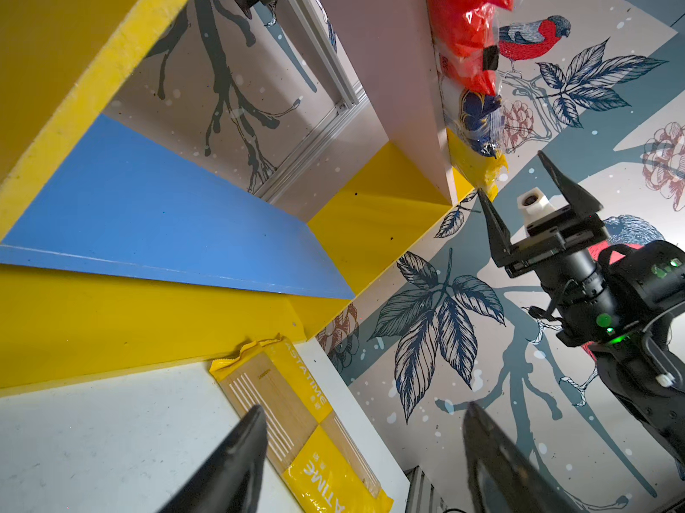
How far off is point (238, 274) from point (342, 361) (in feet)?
1.575

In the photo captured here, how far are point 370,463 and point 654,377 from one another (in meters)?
0.431

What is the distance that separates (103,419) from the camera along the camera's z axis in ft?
0.903

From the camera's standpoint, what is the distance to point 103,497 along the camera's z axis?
0.242 metres

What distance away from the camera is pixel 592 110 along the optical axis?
0.549 metres

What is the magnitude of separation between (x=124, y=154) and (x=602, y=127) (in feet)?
2.599

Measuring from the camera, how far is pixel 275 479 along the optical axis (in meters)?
0.360

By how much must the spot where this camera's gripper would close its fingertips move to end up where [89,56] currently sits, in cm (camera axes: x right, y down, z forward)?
(-11.1, -12.7, 3.1)

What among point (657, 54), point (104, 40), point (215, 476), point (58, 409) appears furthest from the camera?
point (657, 54)

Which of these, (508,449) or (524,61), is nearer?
(508,449)

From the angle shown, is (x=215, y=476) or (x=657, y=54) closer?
(x=215, y=476)

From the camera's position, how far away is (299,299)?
644 mm

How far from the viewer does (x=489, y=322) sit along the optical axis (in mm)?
601

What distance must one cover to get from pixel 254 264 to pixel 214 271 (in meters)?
0.072

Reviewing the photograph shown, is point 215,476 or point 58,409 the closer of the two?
point 215,476

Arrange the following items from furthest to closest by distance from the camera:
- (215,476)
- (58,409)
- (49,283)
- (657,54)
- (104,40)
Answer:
1. (657,54)
2. (49,283)
3. (58,409)
4. (104,40)
5. (215,476)

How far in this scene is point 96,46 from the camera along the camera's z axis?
4.92 inches

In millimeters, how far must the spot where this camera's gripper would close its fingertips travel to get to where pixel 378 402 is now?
653

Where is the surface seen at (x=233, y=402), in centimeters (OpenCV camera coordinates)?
(-13.6, 17.2, 37.9)

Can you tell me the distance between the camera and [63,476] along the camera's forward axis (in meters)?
0.233

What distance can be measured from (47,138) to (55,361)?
218 millimetres

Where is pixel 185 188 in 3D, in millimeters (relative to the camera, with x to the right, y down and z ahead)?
(-178, -73, 344)

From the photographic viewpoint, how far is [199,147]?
0.621m

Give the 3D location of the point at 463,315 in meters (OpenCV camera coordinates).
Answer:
(0.269, 0.122, 0.621)

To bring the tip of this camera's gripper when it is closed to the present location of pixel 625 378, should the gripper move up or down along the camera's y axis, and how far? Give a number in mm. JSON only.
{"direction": "down", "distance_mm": 66}

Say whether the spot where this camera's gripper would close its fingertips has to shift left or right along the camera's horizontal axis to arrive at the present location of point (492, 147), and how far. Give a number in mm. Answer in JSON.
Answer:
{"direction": "right", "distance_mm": 145}

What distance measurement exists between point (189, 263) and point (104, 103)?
14.5cm
